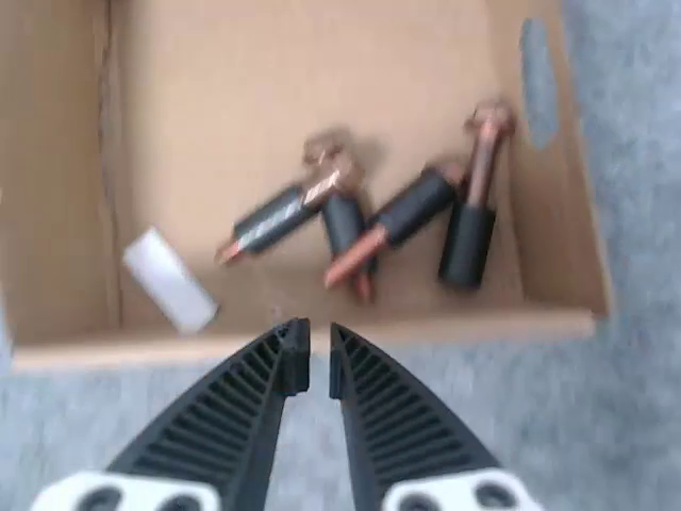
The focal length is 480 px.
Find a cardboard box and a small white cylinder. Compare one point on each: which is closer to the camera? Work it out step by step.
Cardboard box: at (553, 160), depth ~ 17.2 cm
Small white cylinder: at (171, 279), depth ~ 21.9 cm
Comparison: 17.2 < 21.9
Closer to the camera: cardboard box
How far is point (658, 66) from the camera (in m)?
0.21
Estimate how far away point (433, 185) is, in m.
0.20
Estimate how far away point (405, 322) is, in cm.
16.2
